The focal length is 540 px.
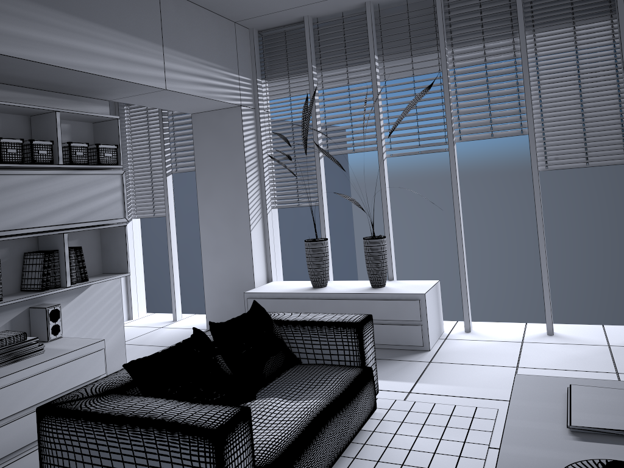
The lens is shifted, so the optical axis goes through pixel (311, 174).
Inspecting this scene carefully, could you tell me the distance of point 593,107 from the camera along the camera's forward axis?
438cm

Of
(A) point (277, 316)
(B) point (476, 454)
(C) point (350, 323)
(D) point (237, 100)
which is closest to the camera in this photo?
(B) point (476, 454)

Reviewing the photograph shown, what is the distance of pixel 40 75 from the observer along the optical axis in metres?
3.52

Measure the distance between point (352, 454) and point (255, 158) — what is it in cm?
329

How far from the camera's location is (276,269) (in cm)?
565

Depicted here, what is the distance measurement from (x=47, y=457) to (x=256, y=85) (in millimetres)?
4000

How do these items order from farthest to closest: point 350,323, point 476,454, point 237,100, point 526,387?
point 237,100
point 350,323
point 476,454
point 526,387

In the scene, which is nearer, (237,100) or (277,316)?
(277,316)

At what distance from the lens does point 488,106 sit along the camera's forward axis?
186 inches

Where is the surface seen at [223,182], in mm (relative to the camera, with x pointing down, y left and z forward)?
(83, 889, 5384)

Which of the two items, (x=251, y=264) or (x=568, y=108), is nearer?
(x=568, y=108)

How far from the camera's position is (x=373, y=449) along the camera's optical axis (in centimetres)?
270

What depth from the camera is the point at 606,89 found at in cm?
432

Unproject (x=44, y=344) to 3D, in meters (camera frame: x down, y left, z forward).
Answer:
(1.13, 1.77, 3.56)

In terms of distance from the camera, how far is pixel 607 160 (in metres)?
4.31

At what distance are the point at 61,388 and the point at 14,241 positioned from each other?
106cm

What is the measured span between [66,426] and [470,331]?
137 inches

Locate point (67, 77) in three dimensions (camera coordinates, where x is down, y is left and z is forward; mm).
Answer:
(-657, 1649, 3628)

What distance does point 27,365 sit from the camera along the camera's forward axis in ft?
10.1

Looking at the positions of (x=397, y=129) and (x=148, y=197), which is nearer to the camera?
(x=397, y=129)

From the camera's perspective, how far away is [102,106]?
4457 millimetres

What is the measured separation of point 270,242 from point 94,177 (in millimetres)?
2052

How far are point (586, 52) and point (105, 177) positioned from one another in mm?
3933
